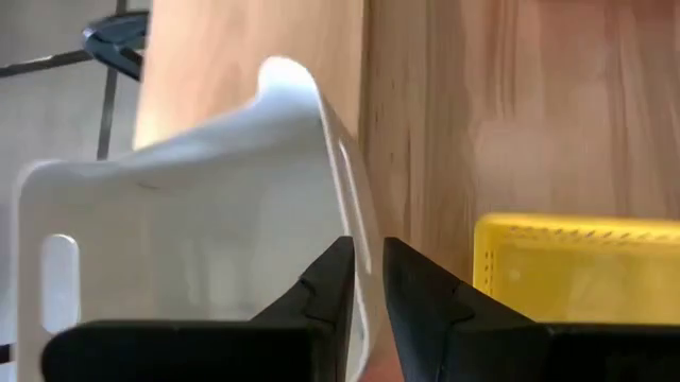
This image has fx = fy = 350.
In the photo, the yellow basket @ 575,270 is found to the right of the gripper.
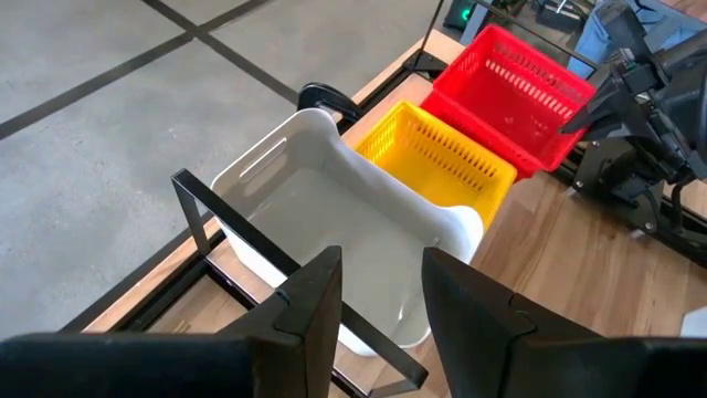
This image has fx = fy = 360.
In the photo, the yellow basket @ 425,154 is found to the right of the gripper.
